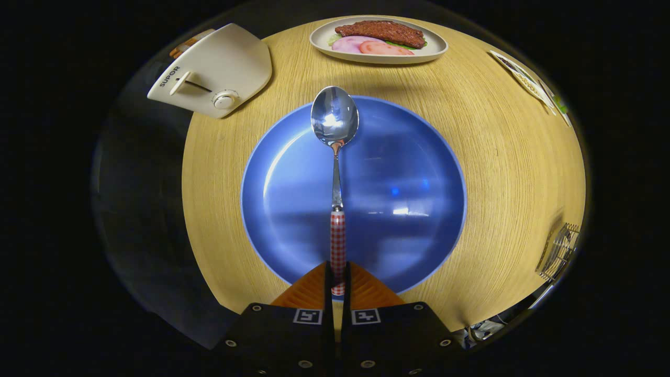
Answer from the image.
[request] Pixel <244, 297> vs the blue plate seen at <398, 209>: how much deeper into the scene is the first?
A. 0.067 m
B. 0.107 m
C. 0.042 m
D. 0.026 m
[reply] A.
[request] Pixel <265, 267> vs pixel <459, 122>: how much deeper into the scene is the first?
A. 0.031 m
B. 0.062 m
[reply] B.
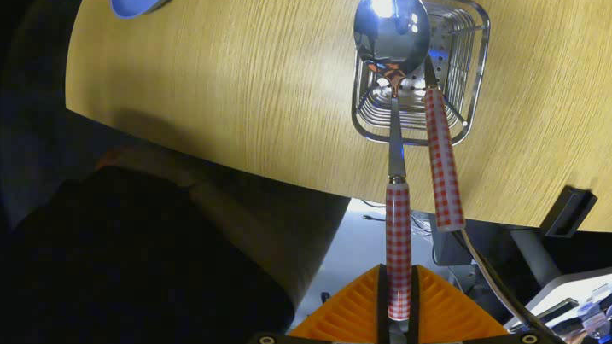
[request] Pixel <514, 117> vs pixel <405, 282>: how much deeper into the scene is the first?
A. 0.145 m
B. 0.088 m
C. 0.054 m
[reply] B.
